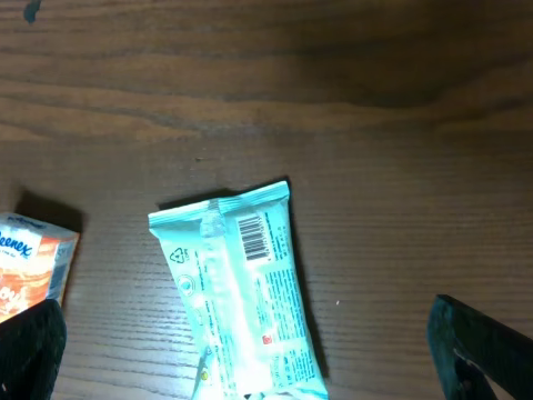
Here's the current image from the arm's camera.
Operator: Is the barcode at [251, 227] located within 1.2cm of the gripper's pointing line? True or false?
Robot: False
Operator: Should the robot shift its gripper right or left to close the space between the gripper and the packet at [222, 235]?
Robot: Left
